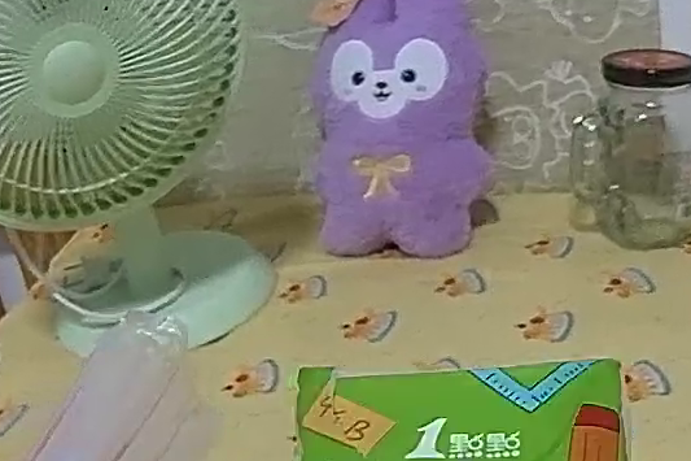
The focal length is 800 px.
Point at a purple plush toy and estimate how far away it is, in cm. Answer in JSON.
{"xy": [403, 165], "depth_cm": 57.9}
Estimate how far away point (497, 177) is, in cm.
69.7
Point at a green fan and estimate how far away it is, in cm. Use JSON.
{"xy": [65, 37], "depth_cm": 36.8}
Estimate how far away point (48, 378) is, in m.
0.506
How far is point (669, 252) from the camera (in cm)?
58.6
